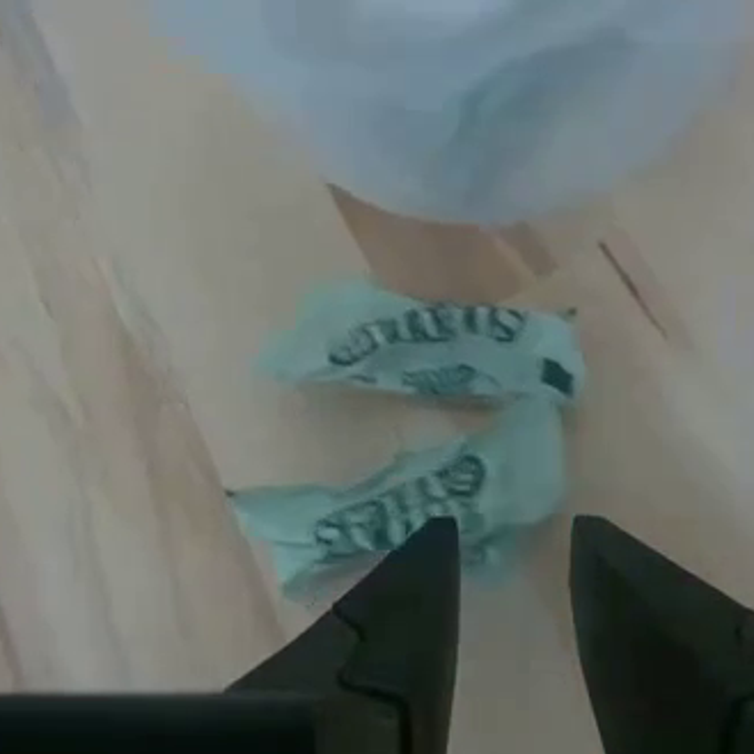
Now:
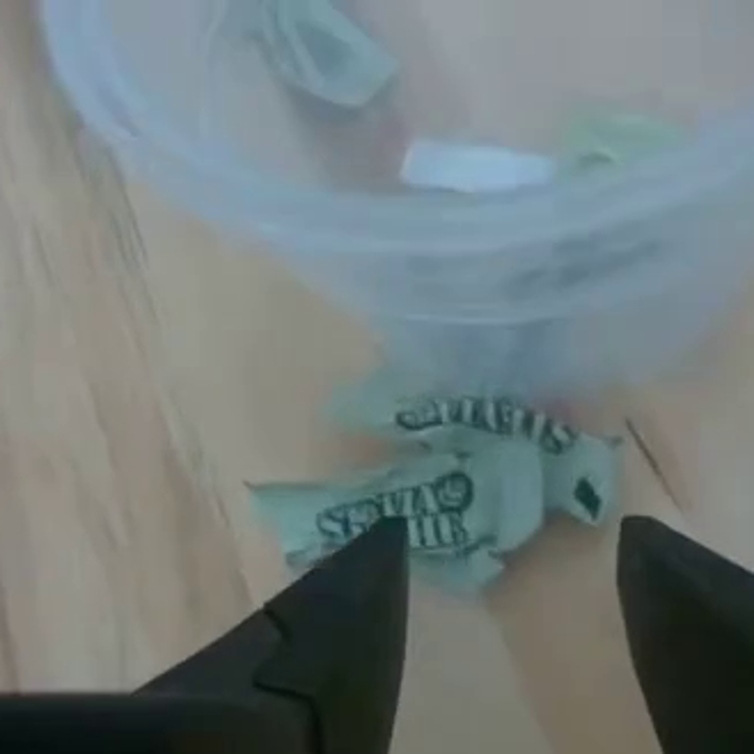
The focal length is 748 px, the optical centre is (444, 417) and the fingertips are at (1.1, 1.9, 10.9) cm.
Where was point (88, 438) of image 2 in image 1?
[36, 326]
